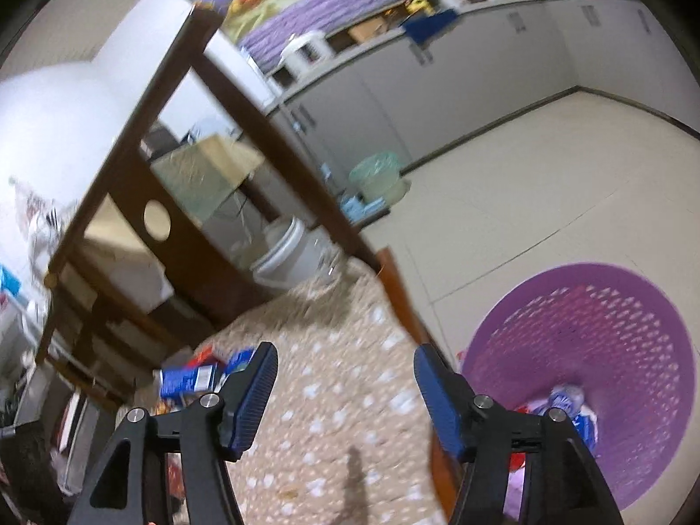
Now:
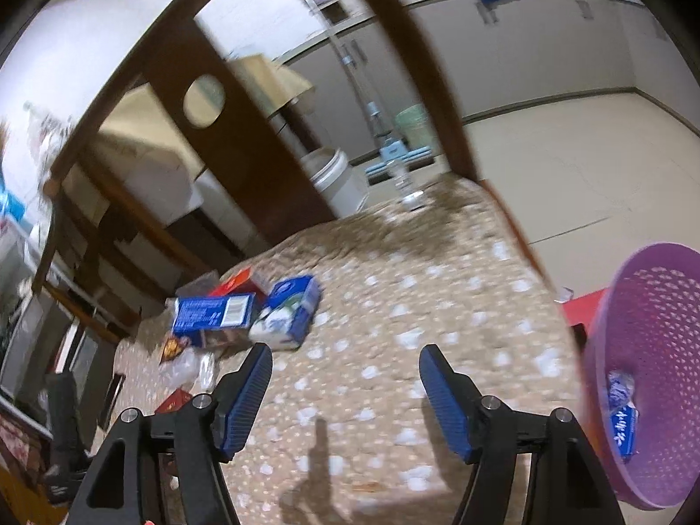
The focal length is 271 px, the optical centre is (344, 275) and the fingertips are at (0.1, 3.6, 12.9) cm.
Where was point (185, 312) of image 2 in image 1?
[168, 380]
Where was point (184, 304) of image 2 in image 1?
[166, 374]
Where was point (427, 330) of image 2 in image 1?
[322, 383]
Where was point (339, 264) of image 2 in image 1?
[275, 336]
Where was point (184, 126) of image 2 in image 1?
[146, 239]
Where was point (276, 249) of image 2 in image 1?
[230, 328]
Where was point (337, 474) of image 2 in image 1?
[270, 487]
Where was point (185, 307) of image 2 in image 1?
[168, 376]
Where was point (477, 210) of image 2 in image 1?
[364, 283]
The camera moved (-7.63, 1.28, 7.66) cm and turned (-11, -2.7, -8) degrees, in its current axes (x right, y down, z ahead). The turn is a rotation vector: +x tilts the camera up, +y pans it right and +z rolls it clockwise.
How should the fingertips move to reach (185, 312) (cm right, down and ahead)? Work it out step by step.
In image 1: (168, 380)
Lens distortion: too large to triangulate
Depth by eye ≈ 26.6 cm
Right of the camera ≈ -17.9 cm
Down from the camera ≈ 4.2 cm
From the fingertips = (right, down, depth) − fingertips = (-17.9, 4.2, 26.6) − (0.1, 3.6, 12.9) = (-18.0, 0.6, 13.7) cm
If I closed now, would that point be between the fingertips? no
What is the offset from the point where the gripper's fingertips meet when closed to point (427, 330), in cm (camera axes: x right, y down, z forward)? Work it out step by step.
In image 1: (322, 383)
Lens distortion: small
Without the rotation = (322, 383) rotated by (11, 2.7, 8) degrees = (325, 323)
Disparity in x = 325 − 427 = -102 px
Pixels from centre = 325 − 344 = -19 px
Depth = (focal length × move right − pixels from centre × move ahead) / disparity = (271 × (-7.63) − (-19) × 7.66) / (-102) = (-2067.73 − (-145.54)) / (-102) = -1922.19 / (-102) = 18.8 cm
Right of the camera ≈ 6.0 cm
Down from the camera ≈ 4.0 cm
From the fingertips = (right, down, depth) − fingertips = (6.0, 4.0, 18.8) − (0.1, 3.6, 12.9) = (5.9, 0.4, 5.9) cm
If I closed now, would that point be between the fingertips? no
